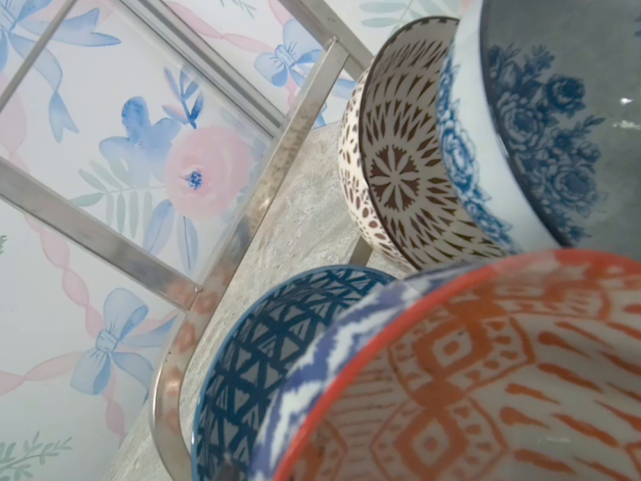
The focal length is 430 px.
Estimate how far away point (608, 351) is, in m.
0.104
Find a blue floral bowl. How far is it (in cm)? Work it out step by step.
Position in the image: (273, 334)
Edge pixels: (192, 458), (342, 265)
Size in pixels = √((342 - 192)² + (458 - 265)²) = 244 px
Real size ≈ 8.3 cm
Depth = focal length · real size / size in pixels = 430 · 8.3 / 244 = 14.6 cm
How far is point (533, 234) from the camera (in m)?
0.123
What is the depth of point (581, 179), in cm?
18.0
